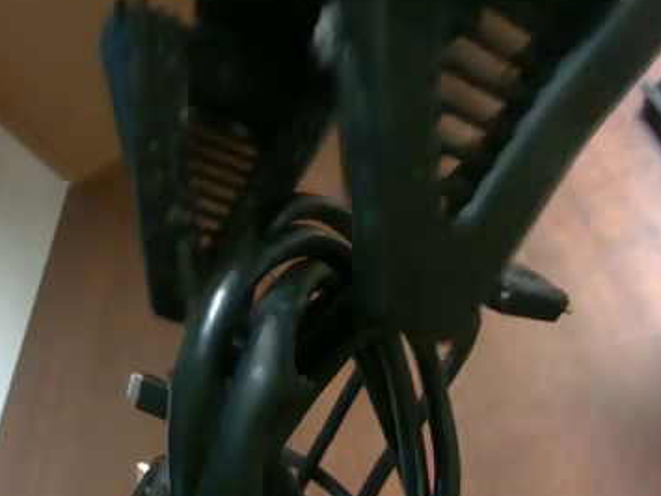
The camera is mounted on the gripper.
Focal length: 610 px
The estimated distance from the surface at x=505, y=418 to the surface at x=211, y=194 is 0.34 metres.
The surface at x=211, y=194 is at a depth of 0.15 metres.
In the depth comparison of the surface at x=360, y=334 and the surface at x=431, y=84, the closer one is the surface at x=431, y=84.
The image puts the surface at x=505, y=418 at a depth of 0.42 metres.
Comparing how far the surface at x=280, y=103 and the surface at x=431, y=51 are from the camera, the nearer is the surface at x=431, y=51.
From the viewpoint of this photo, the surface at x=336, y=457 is 0.46 metres away.
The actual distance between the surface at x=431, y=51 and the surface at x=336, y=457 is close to 0.43 metres.
